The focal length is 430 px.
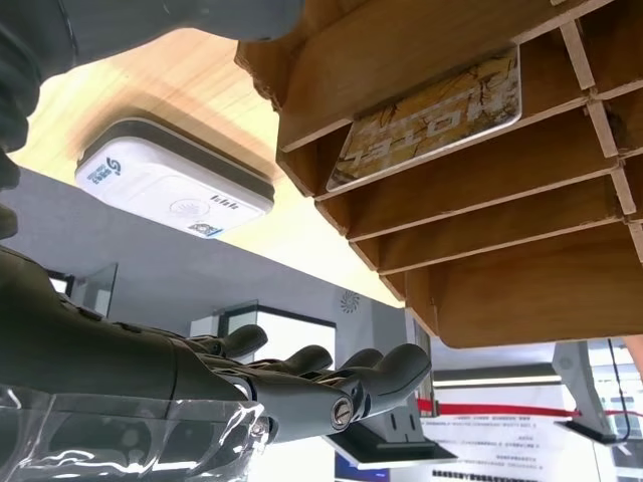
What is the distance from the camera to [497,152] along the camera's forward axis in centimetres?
16.1

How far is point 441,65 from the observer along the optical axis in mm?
126

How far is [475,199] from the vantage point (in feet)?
0.520

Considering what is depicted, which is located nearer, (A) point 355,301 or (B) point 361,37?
(B) point 361,37

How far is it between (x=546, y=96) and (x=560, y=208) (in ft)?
0.168

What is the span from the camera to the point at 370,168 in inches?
4.63

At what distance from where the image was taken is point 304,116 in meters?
0.162

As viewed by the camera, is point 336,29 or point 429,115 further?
point 336,29

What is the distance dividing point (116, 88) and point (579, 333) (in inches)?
10.75

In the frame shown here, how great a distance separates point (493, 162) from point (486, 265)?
80 millimetres

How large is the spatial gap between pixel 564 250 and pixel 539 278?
0.056ft

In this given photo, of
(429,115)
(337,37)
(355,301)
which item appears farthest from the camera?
(355,301)

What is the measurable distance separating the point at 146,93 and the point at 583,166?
230 millimetres

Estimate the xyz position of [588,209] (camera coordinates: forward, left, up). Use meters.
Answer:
(0.157, -0.096, 0.011)

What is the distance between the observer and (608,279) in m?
0.188

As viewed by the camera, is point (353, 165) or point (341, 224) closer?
point (353, 165)

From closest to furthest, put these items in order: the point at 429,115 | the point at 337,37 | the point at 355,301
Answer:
the point at 429,115, the point at 337,37, the point at 355,301

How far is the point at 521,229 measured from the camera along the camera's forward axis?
0.169 metres

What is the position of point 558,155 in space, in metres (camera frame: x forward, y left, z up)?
(0.146, -0.079, 0.029)

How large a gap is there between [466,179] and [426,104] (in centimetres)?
5.1

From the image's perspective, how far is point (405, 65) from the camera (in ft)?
0.448

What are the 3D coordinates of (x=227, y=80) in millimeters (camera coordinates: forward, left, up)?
(246, 54, 91)

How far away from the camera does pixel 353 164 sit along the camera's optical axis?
126 millimetres
